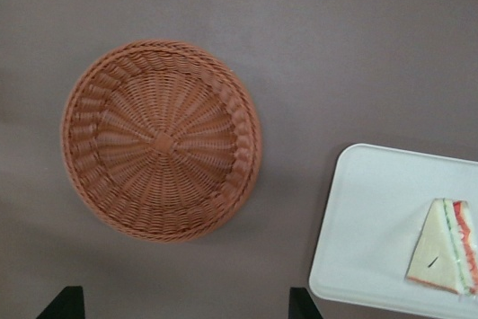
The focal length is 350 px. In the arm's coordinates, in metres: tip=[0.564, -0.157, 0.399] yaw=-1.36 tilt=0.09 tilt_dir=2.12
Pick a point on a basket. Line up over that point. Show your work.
Basket: pixel (161, 138)
Going straight down, the gripper lands at: (227, 165)
Gap right in the picture ≈ -0.102 m
Gap up in the picture ≈ 0.040 m
Picture right, in the arm's axes = (cos(yaw), sin(yaw)) = (cos(-1.36), sin(-1.36)) = (0.209, -0.978)
Picture up, in the arm's axes = (-sin(yaw), cos(yaw)) = (0.978, 0.209)
Move = gap right × picture right + gap up × picture up = -0.102 × (0.209, -0.978) + 0.040 × (0.978, 0.209) = (0.018, 0.108) m
Target = tip + move = (0.564, -0.157) + (0.018, 0.108) = (0.582, -0.049) m
Distance to move = √(0.018² + 0.108²) = 0.109 m
Already lined up (within 0.02 m)? 0.109 ≥ 0.02, so no
